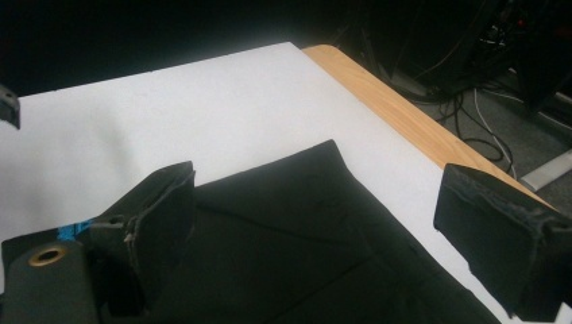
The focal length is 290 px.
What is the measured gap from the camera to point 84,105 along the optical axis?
14.87 inches

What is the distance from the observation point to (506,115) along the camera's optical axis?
4.937 ft

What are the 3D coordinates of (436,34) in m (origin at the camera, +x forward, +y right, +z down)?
(1.293, 0.670, -0.565)

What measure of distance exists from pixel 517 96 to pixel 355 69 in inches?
62.13

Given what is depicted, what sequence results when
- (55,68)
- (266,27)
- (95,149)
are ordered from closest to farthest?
(95,149)
(55,68)
(266,27)

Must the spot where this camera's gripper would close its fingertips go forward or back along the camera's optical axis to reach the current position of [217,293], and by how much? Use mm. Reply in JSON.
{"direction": "forward", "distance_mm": 120}

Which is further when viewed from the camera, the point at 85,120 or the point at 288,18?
the point at 288,18

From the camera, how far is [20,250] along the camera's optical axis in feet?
0.794

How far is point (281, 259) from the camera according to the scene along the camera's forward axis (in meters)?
0.255

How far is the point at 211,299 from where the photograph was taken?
0.753ft

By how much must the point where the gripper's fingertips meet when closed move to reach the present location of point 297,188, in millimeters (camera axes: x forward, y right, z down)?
(199, 4, 22)

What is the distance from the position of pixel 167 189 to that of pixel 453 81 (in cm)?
162.8

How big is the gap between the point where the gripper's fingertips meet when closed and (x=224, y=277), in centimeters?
16.7

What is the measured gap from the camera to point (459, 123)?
1.437 meters

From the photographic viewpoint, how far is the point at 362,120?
15.65 inches

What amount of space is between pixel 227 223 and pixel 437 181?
0.239m

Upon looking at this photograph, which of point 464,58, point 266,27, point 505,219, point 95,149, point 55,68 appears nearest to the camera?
point 505,219

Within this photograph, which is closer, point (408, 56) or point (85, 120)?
point (85, 120)

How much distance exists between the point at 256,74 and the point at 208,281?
0.318 m

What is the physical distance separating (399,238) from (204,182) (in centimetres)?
20.3

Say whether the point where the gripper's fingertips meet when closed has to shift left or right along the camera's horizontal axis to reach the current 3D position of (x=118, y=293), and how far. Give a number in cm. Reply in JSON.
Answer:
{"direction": "left", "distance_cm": 4.5}

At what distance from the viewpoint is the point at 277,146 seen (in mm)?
353

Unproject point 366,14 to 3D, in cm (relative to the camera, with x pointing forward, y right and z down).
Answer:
(136.6, 37.8, -69.0)

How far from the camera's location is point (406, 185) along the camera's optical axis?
0.327 metres

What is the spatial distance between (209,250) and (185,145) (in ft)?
0.460

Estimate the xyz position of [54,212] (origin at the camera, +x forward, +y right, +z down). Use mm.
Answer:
(273, -217, 48)

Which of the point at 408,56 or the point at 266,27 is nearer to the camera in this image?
the point at 266,27
